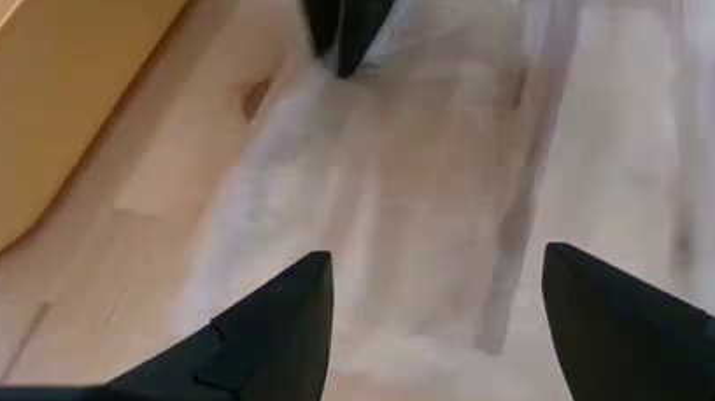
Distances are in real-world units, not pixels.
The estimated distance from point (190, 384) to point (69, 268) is 0.23 m.
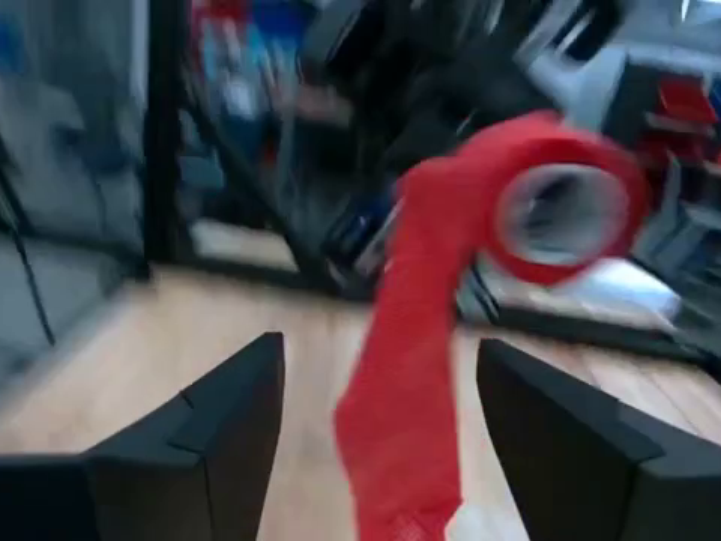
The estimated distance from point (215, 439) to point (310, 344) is 0.45 m.
